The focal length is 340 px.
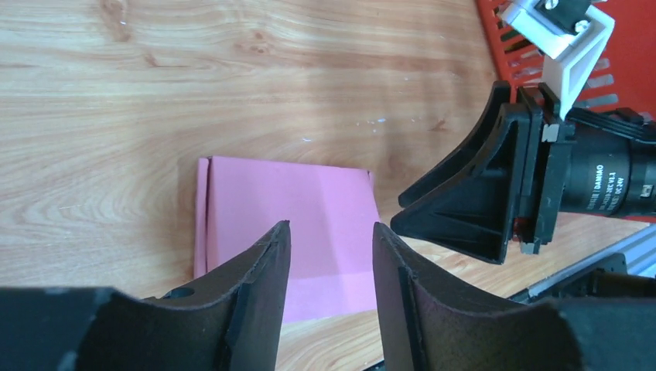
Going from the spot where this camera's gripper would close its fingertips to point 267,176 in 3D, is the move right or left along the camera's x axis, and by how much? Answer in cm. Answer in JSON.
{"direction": "left", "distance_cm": 4.3}

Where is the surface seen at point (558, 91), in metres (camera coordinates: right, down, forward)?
(0.124, -0.054, 0.182)

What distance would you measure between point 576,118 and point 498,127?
0.053 meters

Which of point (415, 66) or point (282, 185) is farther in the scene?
point (415, 66)

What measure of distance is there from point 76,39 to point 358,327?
0.282m

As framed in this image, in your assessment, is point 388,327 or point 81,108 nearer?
point 388,327

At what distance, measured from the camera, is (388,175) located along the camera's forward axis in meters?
0.306

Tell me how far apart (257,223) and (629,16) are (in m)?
0.348

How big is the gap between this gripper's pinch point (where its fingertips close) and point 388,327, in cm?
5.4

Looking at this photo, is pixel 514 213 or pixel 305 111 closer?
pixel 514 213

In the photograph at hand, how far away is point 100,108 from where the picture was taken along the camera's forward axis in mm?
199

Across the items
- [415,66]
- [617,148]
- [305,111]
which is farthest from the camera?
[415,66]

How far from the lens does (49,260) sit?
18.4 cm

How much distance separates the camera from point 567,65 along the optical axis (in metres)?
0.171

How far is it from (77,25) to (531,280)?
49.7 centimetres

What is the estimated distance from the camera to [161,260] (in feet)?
0.693

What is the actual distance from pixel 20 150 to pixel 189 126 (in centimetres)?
8.8

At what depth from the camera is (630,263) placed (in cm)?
54.9

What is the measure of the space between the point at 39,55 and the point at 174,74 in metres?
0.069

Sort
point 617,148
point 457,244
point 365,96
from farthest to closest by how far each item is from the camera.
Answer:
point 365,96
point 457,244
point 617,148

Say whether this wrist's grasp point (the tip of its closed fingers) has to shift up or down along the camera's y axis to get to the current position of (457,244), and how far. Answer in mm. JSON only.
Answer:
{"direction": "down", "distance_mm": 22}

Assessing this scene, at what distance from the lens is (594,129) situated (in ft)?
0.637

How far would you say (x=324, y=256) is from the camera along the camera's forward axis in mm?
223

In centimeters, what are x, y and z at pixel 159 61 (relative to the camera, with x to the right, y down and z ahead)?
(-11.4, -8.3, 21.6)

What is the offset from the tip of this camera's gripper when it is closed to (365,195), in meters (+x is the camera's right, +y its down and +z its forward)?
(0.025, -0.013, 0.107)

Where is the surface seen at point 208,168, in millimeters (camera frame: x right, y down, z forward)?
(-83, -14, 221)

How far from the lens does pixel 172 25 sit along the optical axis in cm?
22.0
